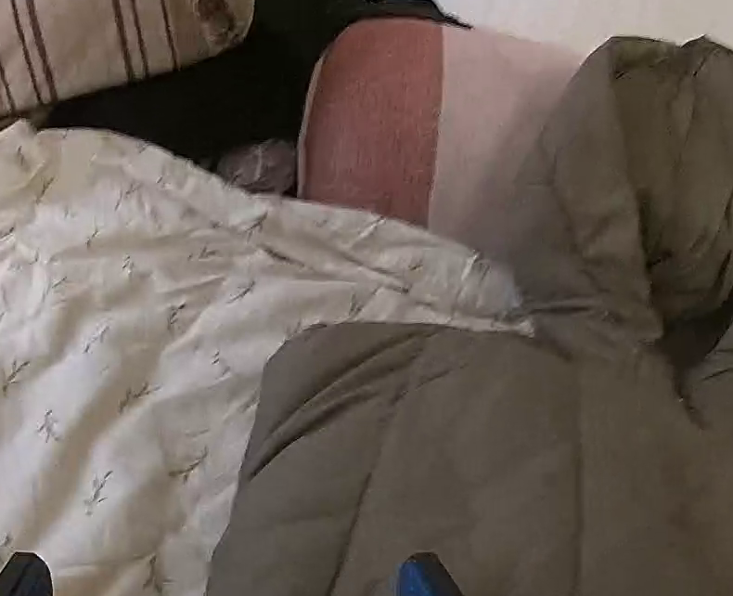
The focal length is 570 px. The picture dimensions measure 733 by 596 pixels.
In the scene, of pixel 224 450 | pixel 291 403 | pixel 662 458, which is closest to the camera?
pixel 662 458

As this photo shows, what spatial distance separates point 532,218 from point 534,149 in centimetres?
4.6

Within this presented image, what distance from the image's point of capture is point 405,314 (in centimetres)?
39.1

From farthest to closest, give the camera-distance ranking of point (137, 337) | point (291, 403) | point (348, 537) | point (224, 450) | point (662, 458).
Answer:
1. point (137, 337)
2. point (224, 450)
3. point (291, 403)
4. point (662, 458)
5. point (348, 537)

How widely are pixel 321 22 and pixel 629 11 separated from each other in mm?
384

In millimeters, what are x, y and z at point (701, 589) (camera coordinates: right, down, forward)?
(118, 85, 148)

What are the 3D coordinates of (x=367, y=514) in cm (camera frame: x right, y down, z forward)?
(0.2, 6.7, 17.2)

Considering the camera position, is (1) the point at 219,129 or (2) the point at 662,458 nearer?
(2) the point at 662,458

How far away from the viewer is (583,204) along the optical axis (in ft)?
1.116

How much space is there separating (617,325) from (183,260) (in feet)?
0.937

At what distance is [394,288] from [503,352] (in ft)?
0.555

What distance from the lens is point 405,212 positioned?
0.428 metres

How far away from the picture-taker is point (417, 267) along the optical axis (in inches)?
16.42

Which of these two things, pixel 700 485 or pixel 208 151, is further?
pixel 208 151

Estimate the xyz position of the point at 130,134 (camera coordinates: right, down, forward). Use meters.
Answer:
(-0.191, -0.146, 0.445)

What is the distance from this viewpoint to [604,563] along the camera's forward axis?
156 mm

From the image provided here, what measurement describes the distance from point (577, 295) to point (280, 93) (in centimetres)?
30.2

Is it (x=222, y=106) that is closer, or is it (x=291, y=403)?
(x=291, y=403)

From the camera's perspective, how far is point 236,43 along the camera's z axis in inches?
17.54

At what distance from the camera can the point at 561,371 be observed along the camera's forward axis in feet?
0.777

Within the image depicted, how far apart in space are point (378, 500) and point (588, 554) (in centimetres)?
7.2

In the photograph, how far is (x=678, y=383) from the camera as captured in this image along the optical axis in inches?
14.26

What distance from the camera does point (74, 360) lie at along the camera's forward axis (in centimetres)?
27.6
